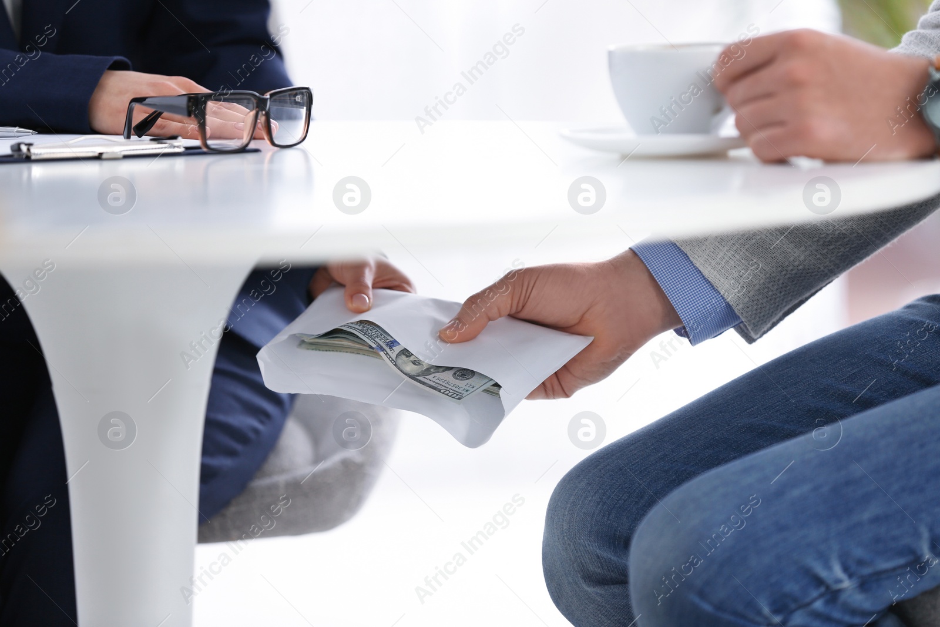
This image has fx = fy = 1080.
### which is nearer, the surface at (865, 64) or the blue checked shirt cuff
It looks like the surface at (865, 64) is nearer.

### Find out if the surface at (628, 289) is farther than 20 in from the camera
Return a boolean.
True

### Give me the direct distance from the blue checked shirt cuff at pixel (687, 291) to the white saucer at pixel (651, 143).
Close to 5.3 in.

### How much distance separates the camera from the white saucer?
Close to 28.2 in.

